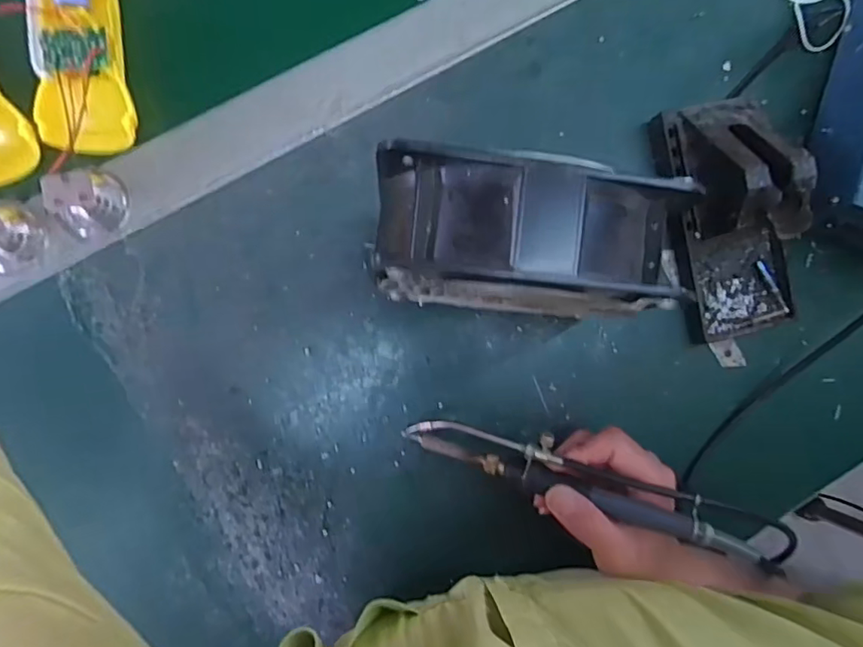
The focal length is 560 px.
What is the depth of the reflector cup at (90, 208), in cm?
33.3
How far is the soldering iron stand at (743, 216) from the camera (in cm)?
36.9
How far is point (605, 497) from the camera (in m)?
0.322
